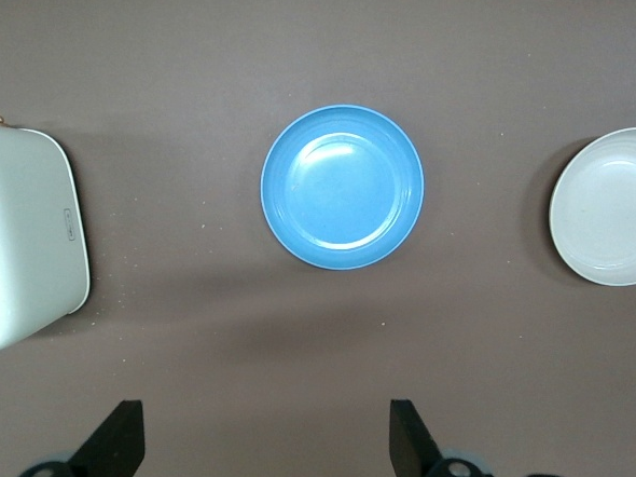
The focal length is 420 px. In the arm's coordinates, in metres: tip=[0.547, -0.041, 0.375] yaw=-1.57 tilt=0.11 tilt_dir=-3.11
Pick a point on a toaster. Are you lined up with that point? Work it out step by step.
Toaster: at (10, 240)
Going straight down, the gripper lands at: (285, 243)
Gap right in the image ≈ -0.253 m
Gap up in the image ≈ 0.033 m
Image right, in the arm's axes = (cos(yaw), sin(yaw)) = (cos(-1.57), sin(-1.57)) = (0.001, -1.000)
Image up, in the arm's axes = (-sin(yaw), cos(yaw)) = (1.000, 0.001)
Move = gap right · image right + gap up · image up = -0.253 · (0.001, -1.000) + 0.033 · (1.000, 0.001) = (0.033, 0.253) m
Goal = tip + move = (0.547, -0.041) + (0.033, 0.253) = (0.580, 0.212) m
Length of the move = √(0.033² + 0.253²) = 0.255 m
Lined up (within 0.02 m)? 0.255 ≥ 0.02, so no
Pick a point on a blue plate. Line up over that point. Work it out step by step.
Blue plate: at (343, 186)
Going straight down, the gripper lands at: (285, 243)
Gap right in the image ≈ 0.074 m
Gap up in the image ≈ 0.068 m
Image right, in the arm's axes = (cos(yaw), sin(yaw)) = (cos(-1.57), sin(-1.57)) = (0.001, -1.000)
Image up, in the arm's axes = (-sin(yaw), cos(yaw)) = (1.000, 0.001)
Move = gap right · image right + gap up · image up = 0.074 · (0.001, -1.000) + 0.068 · (1.000, 0.001) = (0.068, -0.074) m
Goal = tip + move = (0.547, -0.041) + (0.068, -0.074) = (0.615, -0.115) m
Length of the move = √(0.068² + (-0.074)²) = 0.100 m
Lined up before moving (within 0.02 m)? 0.100 ≥ 0.02, so no
